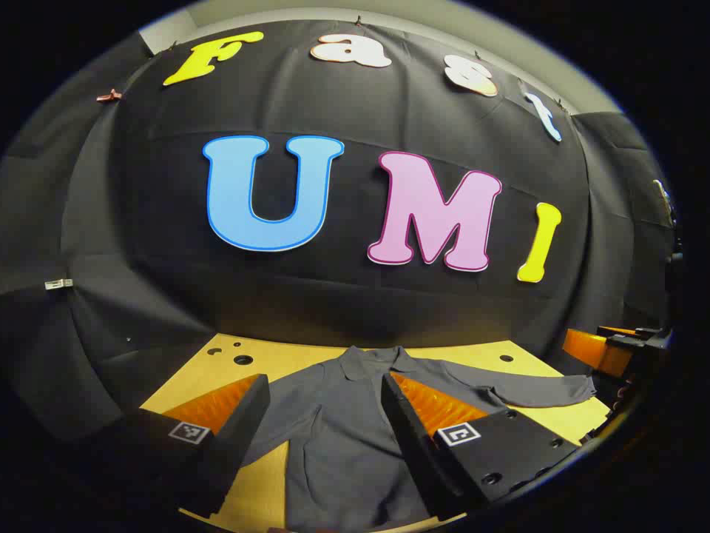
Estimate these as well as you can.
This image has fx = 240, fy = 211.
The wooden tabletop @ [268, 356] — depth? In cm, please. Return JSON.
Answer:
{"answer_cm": 59.0}
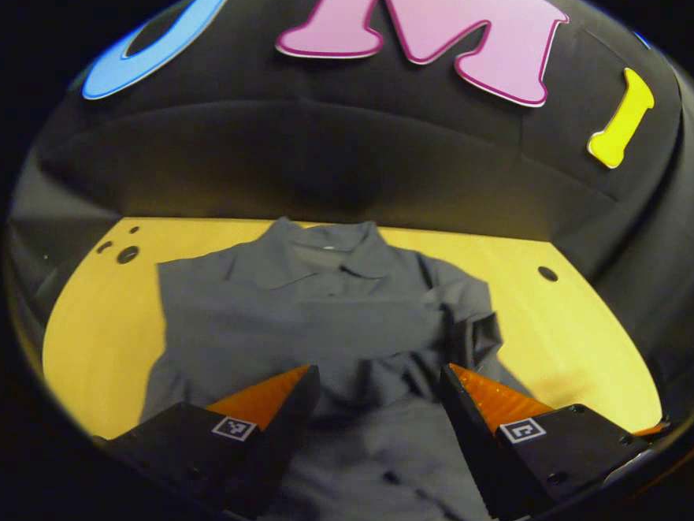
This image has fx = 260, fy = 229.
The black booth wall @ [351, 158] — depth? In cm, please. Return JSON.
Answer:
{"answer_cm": 33.2}
